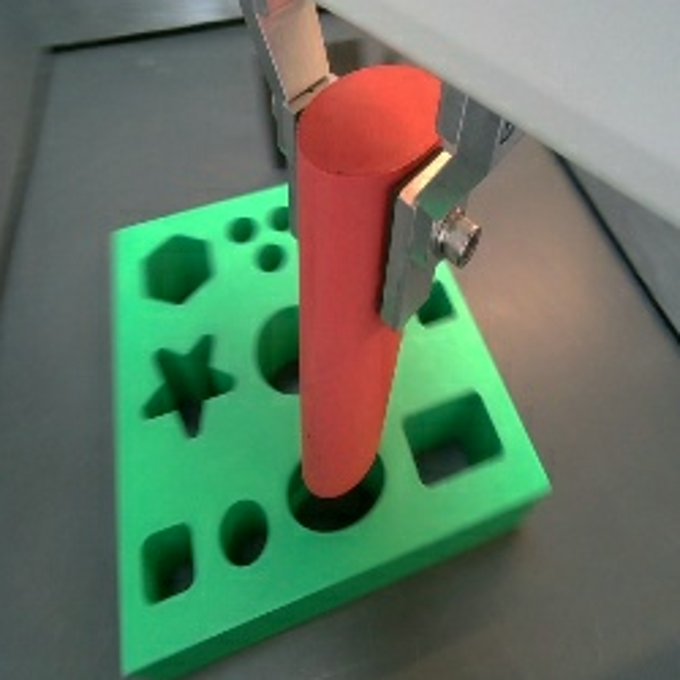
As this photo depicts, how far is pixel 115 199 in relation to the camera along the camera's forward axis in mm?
401

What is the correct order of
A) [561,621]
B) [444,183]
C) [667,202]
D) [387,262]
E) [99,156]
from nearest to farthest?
[667,202]
[444,183]
[387,262]
[561,621]
[99,156]

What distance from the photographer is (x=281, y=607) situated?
0.671 ft

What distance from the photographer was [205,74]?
499mm

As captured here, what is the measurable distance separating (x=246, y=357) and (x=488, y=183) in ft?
0.926

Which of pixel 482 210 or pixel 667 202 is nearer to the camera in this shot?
pixel 667 202

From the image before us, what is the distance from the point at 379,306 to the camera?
142 mm

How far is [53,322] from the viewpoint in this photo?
0.336 meters

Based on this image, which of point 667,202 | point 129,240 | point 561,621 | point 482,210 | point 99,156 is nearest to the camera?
point 667,202

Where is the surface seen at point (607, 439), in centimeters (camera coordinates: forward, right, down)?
(30.1, 18.8, 5.2)

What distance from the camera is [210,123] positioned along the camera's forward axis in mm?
457

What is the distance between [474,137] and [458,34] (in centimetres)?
2.8

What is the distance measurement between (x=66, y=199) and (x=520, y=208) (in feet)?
1.422

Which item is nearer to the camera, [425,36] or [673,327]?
[425,36]

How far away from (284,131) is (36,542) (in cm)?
25.9

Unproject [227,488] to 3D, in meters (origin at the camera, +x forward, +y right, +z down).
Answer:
(0.229, -0.061, 0.060)

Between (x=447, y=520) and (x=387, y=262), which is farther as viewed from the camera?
(x=447, y=520)

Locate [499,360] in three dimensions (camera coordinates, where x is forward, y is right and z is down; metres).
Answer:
(0.328, 0.122, 0.012)

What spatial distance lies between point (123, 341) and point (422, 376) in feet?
0.625

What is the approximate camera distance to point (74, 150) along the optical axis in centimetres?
43.3

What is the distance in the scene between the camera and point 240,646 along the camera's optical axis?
9.00 inches

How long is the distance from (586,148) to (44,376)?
0.362m

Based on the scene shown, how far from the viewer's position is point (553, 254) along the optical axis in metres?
0.379
